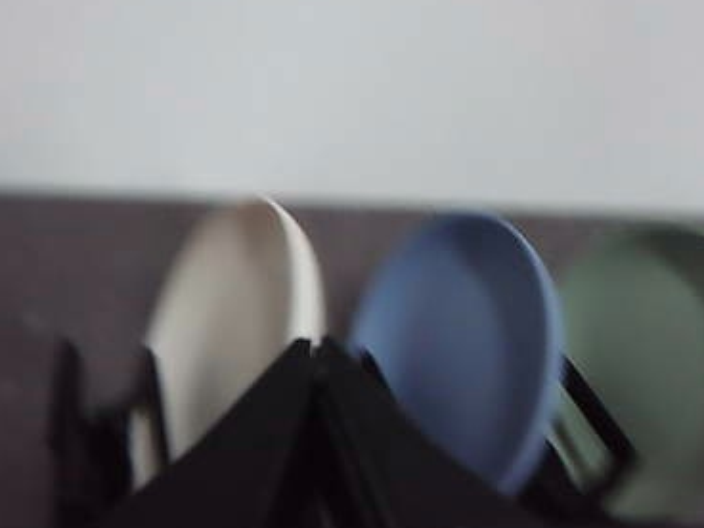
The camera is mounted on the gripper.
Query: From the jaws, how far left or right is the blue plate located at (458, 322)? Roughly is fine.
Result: It's 9 cm right.
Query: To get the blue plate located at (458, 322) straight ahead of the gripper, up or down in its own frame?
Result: Move down.
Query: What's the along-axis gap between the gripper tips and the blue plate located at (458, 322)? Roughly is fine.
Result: 35 cm.
